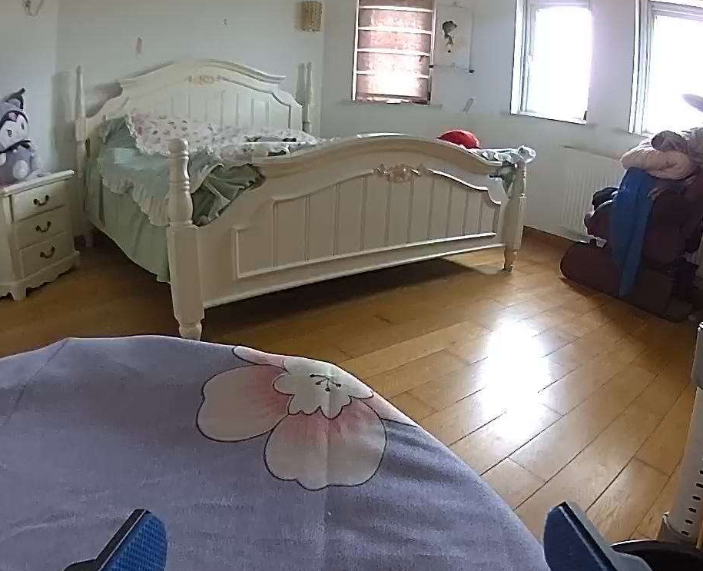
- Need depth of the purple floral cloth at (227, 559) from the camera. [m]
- About 0.18 m from the camera.
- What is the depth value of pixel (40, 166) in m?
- 2.32 m or so.
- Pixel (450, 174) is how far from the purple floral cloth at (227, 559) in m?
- It's about 2.07 m.
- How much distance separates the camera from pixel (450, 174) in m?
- Its depth is about 2.09 m.
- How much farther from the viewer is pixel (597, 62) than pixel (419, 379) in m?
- It's 1.35 m farther away.
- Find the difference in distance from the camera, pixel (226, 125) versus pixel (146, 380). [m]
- 3.04 m more distance.
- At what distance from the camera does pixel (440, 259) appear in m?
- Roughly 2.59 m from the viewpoint.
